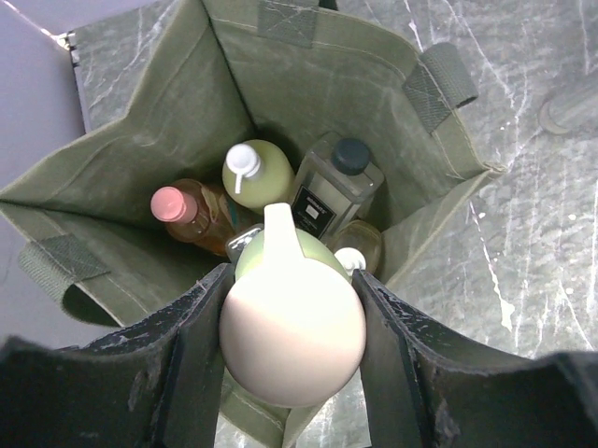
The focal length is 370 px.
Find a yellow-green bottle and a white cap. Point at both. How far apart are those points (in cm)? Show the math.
Yellow-green bottle: pixel (258, 176), depth ≈ 37.8 cm
White cap: pixel (244, 162), depth ≈ 34.9 cm
Offset in the image plane ≈ 1.4 cm
Depth offset = 37.8 - 34.9 = 2.9 cm
Distance = √(offset in the image plane² + depth offset²) = √(1.4² + 2.9²) = 3.2 cm
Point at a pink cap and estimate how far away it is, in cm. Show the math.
Position in the image: (173, 205)
Opposite edges: (150, 204), (196, 204)
Size in pixels = 196 - 150 = 46 px
Physical size ≈ 3.9 cm
Depth = focal length · physical size / size in pixels = 370 · 3.9 / 46 = 31.4 cm
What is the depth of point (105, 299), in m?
0.221
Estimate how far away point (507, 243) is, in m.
0.475
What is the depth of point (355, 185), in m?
0.343
